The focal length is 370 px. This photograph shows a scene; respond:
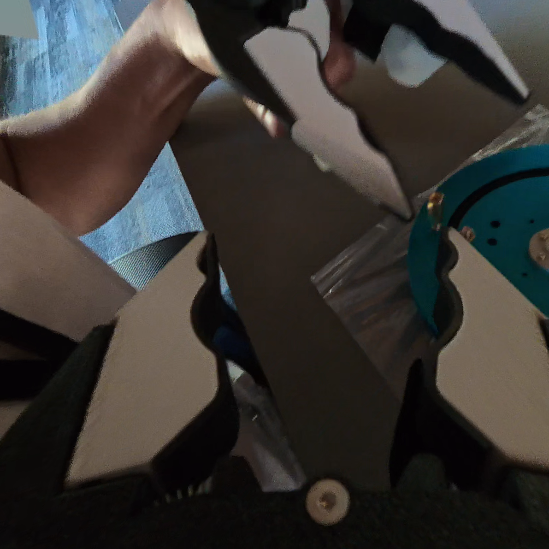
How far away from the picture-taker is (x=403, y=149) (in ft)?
0.745

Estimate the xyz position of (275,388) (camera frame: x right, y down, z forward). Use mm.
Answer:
(2, 57, 188)

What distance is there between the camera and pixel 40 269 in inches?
7.60

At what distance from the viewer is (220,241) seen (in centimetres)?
25.3

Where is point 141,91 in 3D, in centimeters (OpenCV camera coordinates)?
(-9.6, -13.8, 29.5)

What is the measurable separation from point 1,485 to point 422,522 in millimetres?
63

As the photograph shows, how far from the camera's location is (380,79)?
0.880ft

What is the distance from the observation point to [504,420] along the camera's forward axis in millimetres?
61

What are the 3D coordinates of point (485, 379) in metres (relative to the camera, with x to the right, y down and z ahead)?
(0.042, 0.021, 0.068)

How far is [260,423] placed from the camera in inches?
7.39

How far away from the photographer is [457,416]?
0.206 ft

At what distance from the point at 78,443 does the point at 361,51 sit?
0.206 metres

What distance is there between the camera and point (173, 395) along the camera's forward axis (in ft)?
0.248

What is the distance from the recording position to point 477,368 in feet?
0.232
